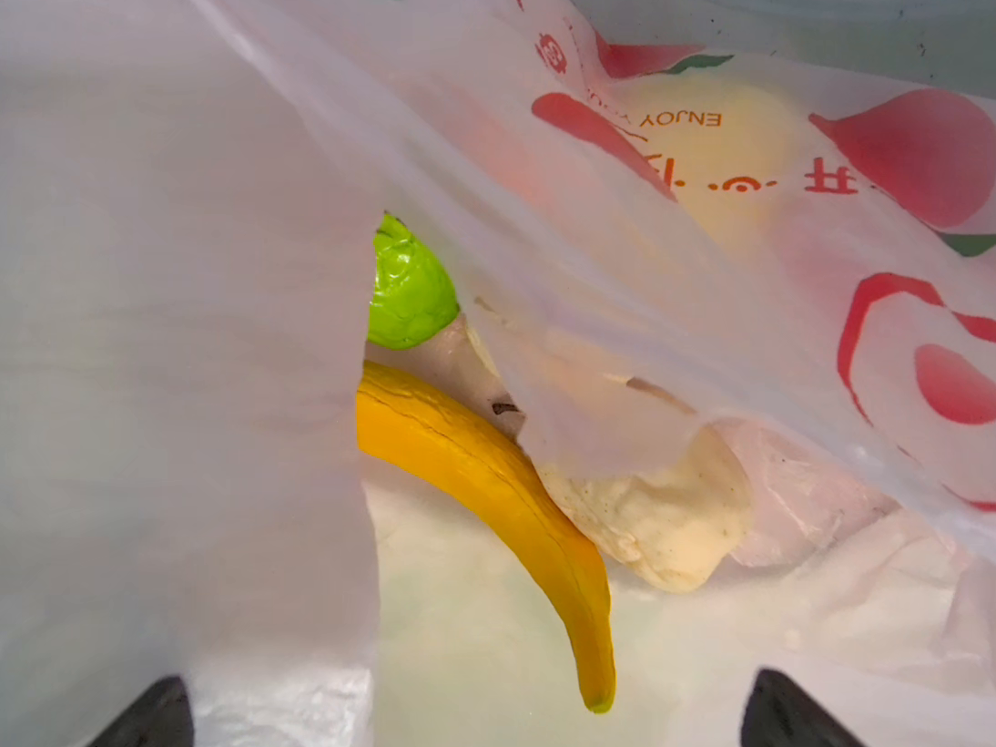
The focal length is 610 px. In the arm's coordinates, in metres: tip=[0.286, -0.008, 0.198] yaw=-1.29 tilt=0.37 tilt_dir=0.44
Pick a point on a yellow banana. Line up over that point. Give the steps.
Yellow banana: at (418, 426)
Spot straight below the gripper: (484, 419)
Error right in the image ≈ -0.027 m
Error up in the image ≈ -0.001 m
Image right, in the arm's axes = (cos(yaw), sin(yaw)) = (cos(-1.29), sin(-1.29)) = (0.277, -0.961)
Image up, in the arm's axes = (-sin(yaw), cos(yaw)) = (0.961, 0.277)
Move = error right × image right + error up × image up = -0.027 × (0.277, -0.961) + (-0.001) × (0.961, 0.277) = (-0.008, 0.026) m
New position = tip + move = (0.286, -0.008) + (-0.008, 0.026) = (0.278, 0.018) m
Length of the move = √((-0.008)² + 0.026²) = 0.027 m
Lined up to begin with (within 0.02 m)? 0.027 ≥ 0.02, so no
